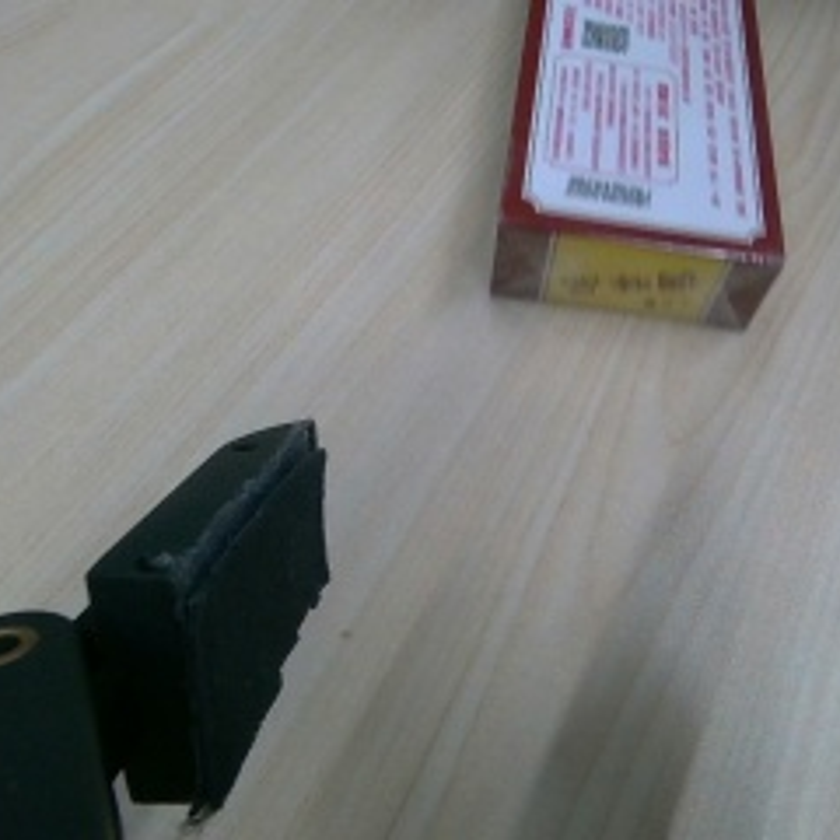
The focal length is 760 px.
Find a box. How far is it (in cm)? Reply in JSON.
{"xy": [642, 225], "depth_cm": 15.0}
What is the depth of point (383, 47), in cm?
20.6
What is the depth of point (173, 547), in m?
0.067
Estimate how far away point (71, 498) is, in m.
0.133
